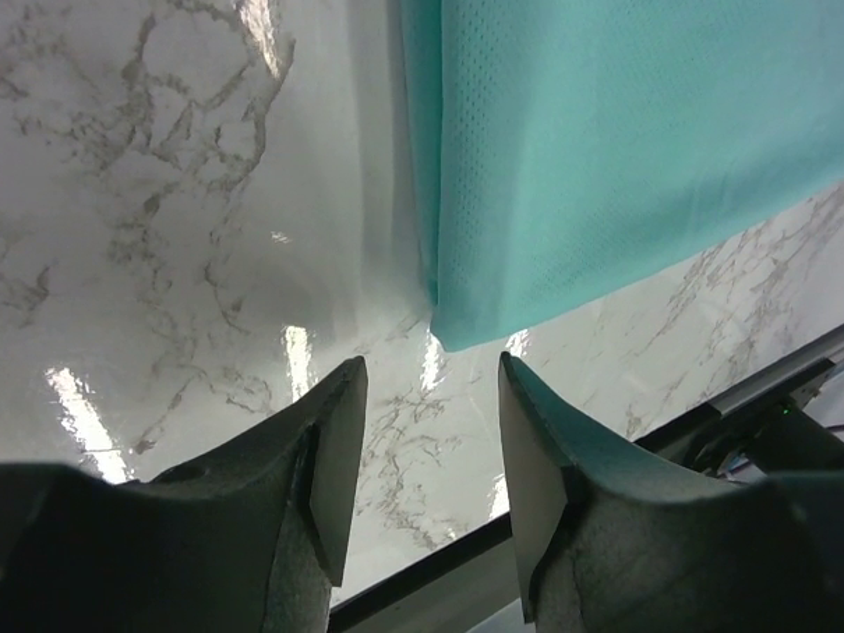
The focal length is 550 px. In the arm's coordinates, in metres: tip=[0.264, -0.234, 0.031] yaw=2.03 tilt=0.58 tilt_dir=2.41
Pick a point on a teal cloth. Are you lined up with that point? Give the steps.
Teal cloth: pixel (611, 116)
Spot straight below the gripper: (388, 321)
Gap right in the image ≈ 0.066 m
Gap up in the image ≈ 0.053 m
Image right, in the arm's axes = (cos(yaw), sin(yaw)) = (cos(2.03), sin(2.03)) = (-0.443, 0.896)
Image up, in the arm's axes = (-sin(yaw), cos(yaw)) = (-0.896, -0.443)
Move = gap right × image right + gap up × image up = 0.066 × (-0.443, 0.896) + 0.053 × (-0.896, -0.443) = (-0.077, 0.036) m
Goal = tip + move = (0.264, -0.234) + (-0.077, 0.036) = (0.187, -0.198) m
Length of the move = √((-0.077)² + 0.036²) = 0.085 m
Lined up (within 0.02 m)? 0.085 ≥ 0.02, so no
